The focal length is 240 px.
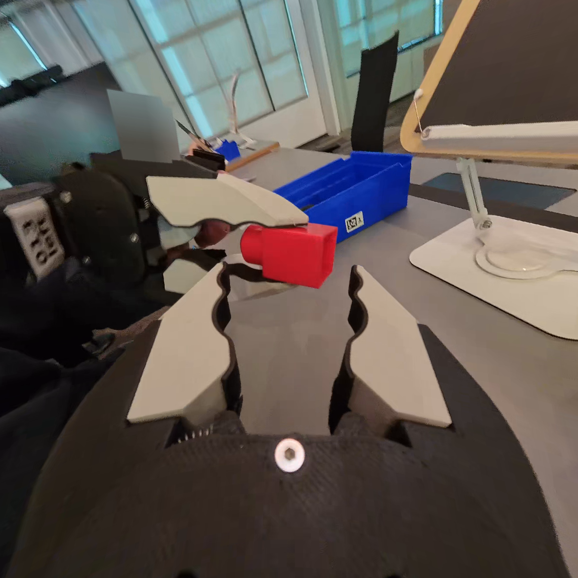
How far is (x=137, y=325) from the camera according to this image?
1855 mm

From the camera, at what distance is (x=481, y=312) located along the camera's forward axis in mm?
288

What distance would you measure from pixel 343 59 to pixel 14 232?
584.7 cm

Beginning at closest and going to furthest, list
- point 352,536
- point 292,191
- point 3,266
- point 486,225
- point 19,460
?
1. point 352,536
2. point 3,266
3. point 19,460
4. point 486,225
5. point 292,191

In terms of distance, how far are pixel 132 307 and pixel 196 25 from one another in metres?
5.414

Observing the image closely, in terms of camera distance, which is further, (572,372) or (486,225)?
(486,225)

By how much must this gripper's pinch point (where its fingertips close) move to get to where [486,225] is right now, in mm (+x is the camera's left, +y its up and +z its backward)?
(-296, 80, -212)

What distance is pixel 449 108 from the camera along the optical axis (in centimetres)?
28.2

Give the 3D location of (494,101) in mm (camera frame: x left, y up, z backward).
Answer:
(-204, 186, -241)

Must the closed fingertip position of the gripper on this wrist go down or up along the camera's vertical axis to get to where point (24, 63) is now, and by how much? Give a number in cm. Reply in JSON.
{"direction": "up", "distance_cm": 305.7}

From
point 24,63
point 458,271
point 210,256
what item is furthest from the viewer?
point 24,63

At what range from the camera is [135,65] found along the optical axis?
3708 mm

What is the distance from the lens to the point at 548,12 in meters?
0.217

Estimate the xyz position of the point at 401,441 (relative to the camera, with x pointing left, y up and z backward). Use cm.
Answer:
(-2.8, -3.8, -6.0)

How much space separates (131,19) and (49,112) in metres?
2.134

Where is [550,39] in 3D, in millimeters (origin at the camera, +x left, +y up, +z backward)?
(-229, 218, -212)

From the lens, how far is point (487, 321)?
0.277 meters

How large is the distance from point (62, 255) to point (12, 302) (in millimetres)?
246

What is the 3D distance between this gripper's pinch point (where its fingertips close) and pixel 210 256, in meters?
0.056

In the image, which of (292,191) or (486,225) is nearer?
(486,225)

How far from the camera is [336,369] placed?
0.298 meters

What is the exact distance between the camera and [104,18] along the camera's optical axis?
3.387 metres

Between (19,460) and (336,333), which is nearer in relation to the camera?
(19,460)

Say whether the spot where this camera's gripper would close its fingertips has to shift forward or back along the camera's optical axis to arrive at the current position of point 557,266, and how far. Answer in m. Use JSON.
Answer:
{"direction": "forward", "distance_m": 0.137}

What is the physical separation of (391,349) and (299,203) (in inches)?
23.80

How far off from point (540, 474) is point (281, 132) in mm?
5589

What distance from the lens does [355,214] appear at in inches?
19.09
